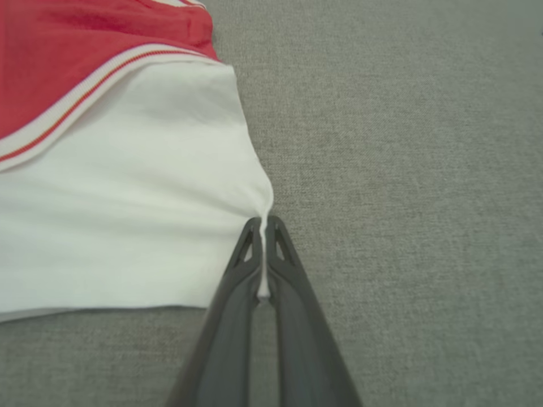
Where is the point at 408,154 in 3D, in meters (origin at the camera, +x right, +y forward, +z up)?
(0.067, 0.140, 0.024)

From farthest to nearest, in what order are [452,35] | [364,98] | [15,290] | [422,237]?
[452,35] > [364,98] > [422,237] > [15,290]

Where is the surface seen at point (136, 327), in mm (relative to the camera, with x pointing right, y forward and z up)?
(-47, 94, -44)

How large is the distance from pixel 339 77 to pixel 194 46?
3.40 inches

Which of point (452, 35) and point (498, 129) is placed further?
point (452, 35)

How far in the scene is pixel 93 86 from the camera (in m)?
0.129

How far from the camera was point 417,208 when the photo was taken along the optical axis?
0.126 metres

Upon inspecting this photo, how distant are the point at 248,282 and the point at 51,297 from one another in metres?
0.077

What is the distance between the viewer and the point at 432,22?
8.41 inches

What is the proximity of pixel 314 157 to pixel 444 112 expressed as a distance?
85mm

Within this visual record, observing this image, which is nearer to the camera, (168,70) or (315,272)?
(315,272)

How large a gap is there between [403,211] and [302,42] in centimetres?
12.3

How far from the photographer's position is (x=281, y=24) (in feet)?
0.609

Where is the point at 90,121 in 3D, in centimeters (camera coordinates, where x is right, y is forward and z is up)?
(-8.5, 12.4, 3.8)

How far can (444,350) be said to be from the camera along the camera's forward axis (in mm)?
103

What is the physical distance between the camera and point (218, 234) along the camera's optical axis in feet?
0.365

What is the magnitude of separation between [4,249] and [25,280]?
16 millimetres

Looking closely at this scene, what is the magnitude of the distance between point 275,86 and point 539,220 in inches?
5.63

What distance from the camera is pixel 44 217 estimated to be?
10.3cm

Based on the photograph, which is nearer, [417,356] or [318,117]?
[417,356]

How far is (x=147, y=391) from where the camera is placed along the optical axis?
86 millimetres

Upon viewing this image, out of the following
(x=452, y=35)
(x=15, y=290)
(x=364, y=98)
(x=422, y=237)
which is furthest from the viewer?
(x=452, y=35)

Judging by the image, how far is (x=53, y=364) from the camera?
8.6cm
